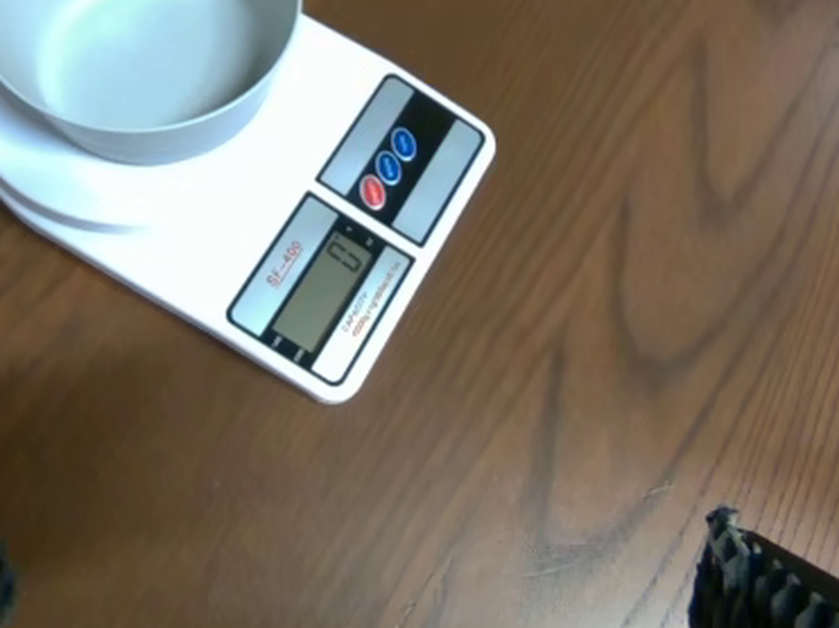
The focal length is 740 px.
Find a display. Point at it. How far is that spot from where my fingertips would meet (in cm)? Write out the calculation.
Where the fingertips would meet: at (351, 569), depth ≈ 9.5 cm
Display: at (319, 297), depth ≈ 31.0 cm
Forward = object depth − fingertip depth = 31.0 − 9.5 = 21.5 cm
Right of the fingertips ≈ -1.5 cm
Down from the fingertips ≈ -3.9 cm
Total distance = √(forward² + right² + down²) = √(21.5² + (-1.5)² + (-3.9)²) = 21.9 cm
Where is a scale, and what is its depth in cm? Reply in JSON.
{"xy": [274, 233], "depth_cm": 31.2}
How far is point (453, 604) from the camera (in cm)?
29.5
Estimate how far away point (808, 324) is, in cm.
35.3
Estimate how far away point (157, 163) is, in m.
0.296
